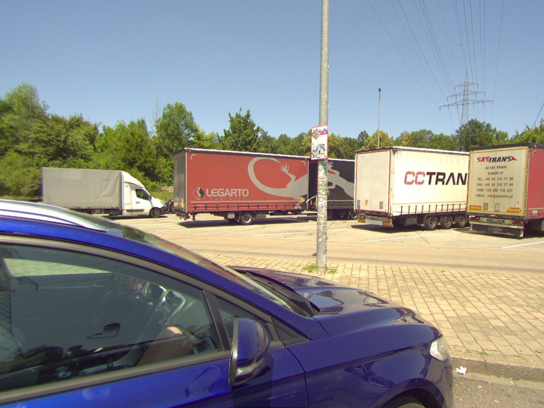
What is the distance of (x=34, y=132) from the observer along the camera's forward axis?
36110mm

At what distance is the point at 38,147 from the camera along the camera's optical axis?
3664cm

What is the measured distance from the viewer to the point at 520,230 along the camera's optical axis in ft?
55.1

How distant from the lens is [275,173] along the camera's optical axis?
1997 cm

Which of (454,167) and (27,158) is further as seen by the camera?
(27,158)

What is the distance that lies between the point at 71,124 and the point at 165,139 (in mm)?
14855

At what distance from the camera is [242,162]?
62.1ft

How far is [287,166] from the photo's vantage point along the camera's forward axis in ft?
66.9

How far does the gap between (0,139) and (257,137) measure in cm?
3088

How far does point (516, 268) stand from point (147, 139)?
120ft

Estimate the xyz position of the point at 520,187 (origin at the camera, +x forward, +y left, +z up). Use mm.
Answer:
(13831, -10395, 673)

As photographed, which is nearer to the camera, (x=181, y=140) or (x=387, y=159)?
(x=387, y=159)

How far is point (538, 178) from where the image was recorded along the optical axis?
14674 millimetres

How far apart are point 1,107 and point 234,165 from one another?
141 feet

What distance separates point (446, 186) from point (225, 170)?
11.9m

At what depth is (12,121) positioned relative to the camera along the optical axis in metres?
43.6

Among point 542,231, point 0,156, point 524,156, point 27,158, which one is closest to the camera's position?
point 524,156

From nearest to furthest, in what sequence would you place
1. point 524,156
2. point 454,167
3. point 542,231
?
point 524,156, point 542,231, point 454,167

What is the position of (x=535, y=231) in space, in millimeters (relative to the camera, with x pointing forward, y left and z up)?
(16148, -12905, -1279)

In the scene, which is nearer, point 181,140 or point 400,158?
point 400,158

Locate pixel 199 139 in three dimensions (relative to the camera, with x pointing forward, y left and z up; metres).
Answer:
(41.84, 9.02, 7.68)

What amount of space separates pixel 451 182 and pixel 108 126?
42.3 meters

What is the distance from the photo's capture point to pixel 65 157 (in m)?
36.5
